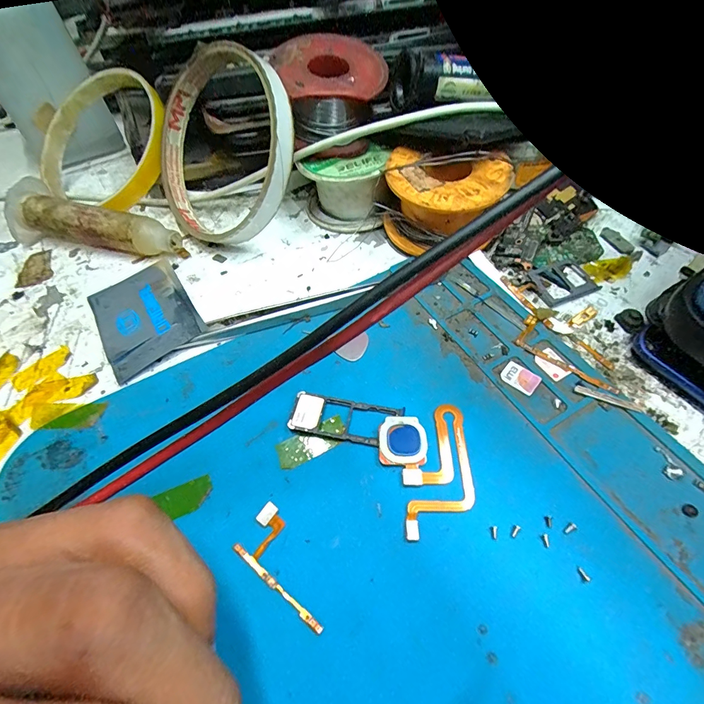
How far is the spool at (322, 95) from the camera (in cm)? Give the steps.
Opposite edges: (327, 32), (327, 158)
Physical size ≈ 5.8 cm
Size in pixels = 158 - 32 = 126 px
Focal length ≈ 390 px
Depth = focal length * physical size / size in pixels = 390 * 5.8 / 126 = 18.0 cm
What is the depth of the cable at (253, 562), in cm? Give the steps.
Opposite edges: (237, 543), (322, 632)
Physical size ≈ 3.5 cm
Size in pixels = sqrt((322 - 237)^2 + (632 - 543)^2) = 123 px
Depth = focal length * physical size / size in pixels = 390 * 3.5 / 123 = 11.1 cm
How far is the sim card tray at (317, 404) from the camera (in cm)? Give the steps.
Opposite edges: (296, 396), (402, 415)
Physical size ≈ 3.7 cm
Size in pixels = sqrt((402 - 296)^2 + (415 - 396)^2) = 108 px
Depth = focal length * physical size / size in pixels = 390 * 3.7 / 108 = 13.4 cm
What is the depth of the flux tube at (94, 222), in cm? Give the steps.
Opposite edges: (4, 217), (180, 234)
Physical size ≈ 8.8 cm
Size in pixels = sqrt((180 - 4)^2 + (234 - 217)^2) = 177 px
Depth = focal length * physical size / size in pixels = 390 * 8.8 / 177 = 19.4 cm
